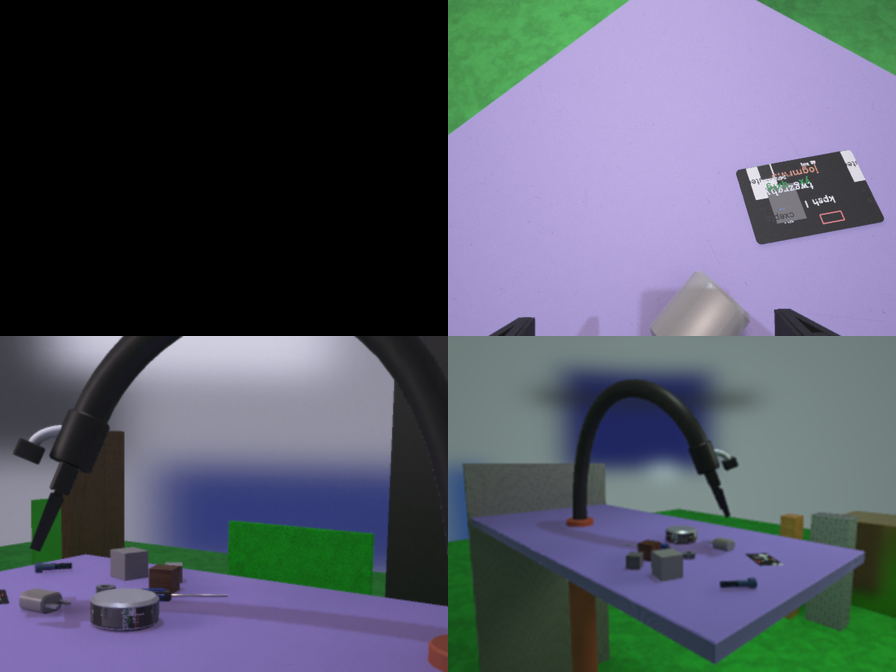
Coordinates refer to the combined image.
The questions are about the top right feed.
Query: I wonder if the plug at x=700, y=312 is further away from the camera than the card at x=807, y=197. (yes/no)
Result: no
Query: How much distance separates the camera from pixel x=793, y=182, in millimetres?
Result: approx. 209 millimetres
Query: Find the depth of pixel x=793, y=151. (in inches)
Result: approx. 8.6 inches
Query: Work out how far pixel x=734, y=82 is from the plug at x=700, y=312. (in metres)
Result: approx. 0.177 metres
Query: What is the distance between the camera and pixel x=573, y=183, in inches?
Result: approx. 8.3 inches
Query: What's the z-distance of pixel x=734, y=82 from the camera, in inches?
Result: approx. 9.6 inches
